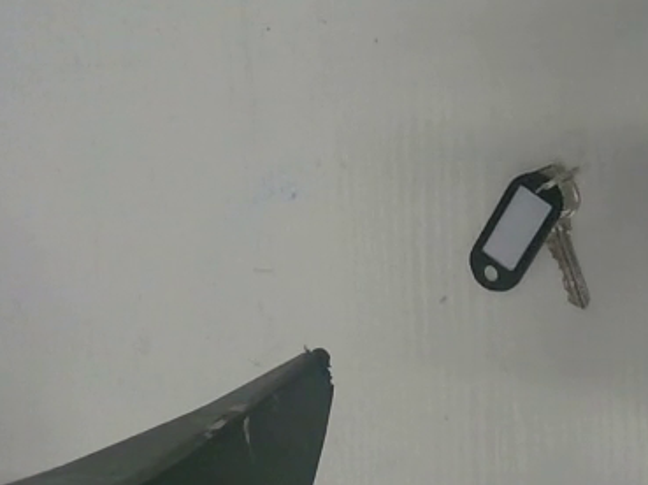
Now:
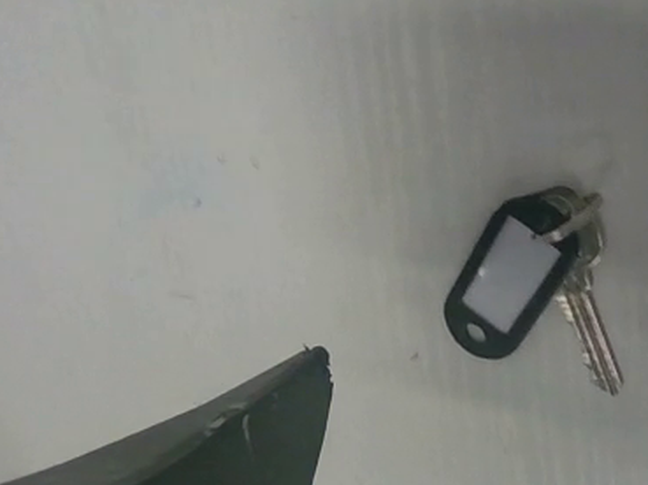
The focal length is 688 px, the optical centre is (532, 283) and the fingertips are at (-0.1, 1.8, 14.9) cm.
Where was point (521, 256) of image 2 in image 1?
[525, 214]
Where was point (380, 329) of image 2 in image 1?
[419, 281]
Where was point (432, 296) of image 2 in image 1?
[460, 252]
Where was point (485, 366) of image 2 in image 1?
[496, 299]
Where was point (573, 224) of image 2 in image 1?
[556, 180]
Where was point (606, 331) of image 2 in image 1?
[579, 263]
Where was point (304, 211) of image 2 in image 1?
[373, 198]
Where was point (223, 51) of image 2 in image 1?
[334, 90]
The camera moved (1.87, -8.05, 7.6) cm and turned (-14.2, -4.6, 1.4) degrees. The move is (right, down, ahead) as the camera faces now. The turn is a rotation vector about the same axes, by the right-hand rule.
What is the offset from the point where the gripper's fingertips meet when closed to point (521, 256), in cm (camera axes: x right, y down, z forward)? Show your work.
Same point in image 1: (525, 214)
Lens distortion: small
Corrected for the turn = (525, 214) rotated by (14.2, 4.6, -1.4) degrees = (578, 33)
Shift in y = 33 - 256 = -223 px
Pixels from centre = 33 - 283 = -250 px
Depth = (focal length * move down - pixels from centre * move ahead) / shift = (688 * (-8.05) - (-250) * 7.6) / (-223) = (-5538.4 - (-1900)) / (-223) = -3638.4 / (-223) = 16.3 cm
Right of the camera = (x - centre x) * depth / focal length = (521 - 532) * 16.3 / 688 = -0.3 cm
Down from the camera = (y - centre y) * depth / focal length = (256 - 283) * 16.3 / 688 = -0.6 cm
Offset = (right, down, depth) - fingertips = (-0.3, -0.6, 16.3) - (-0.1, 1.8, 14.9) = (-0.2, -2.4, 1.4) cm
Would closing now pinch that exact spot? no
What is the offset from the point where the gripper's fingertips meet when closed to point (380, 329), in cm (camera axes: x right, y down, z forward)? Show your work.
Same point in image 1: (419, 281)
Lens distortion: small
Corrected for the turn = (419, 281) rotated by (14.2, 4.6, -1.4) degrees = (471, 110)
Shift in y = 110 - 329 = -219 px
Pixels from centre = 110 - 283 = -173 px
Depth = (focal length * move down - pixels from centre * move ahead) / shift = (688 * (-8.05) - (-173) * 7.6) / (-219) = (-5538.4 - (-1314.8)) / (-219) = -4223.6 / (-219) = 19.3 cm
Right of the camera = (x - centre x) * depth / focal length = (380 - 532) * 19.3 / 688 = -4.3 cm
Down from the camera = (y - centre y) * depth / focal length = (329 - 283) * 19.3 / 688 = 1.3 cm
Offset = (right, down, depth) - fingertips = (-4.3, 1.3, 19.3) - (-0.1, 1.8, 14.9) = (-4.2, -0.5, 4.4) cm
Would closing now pinch that exact spot? no
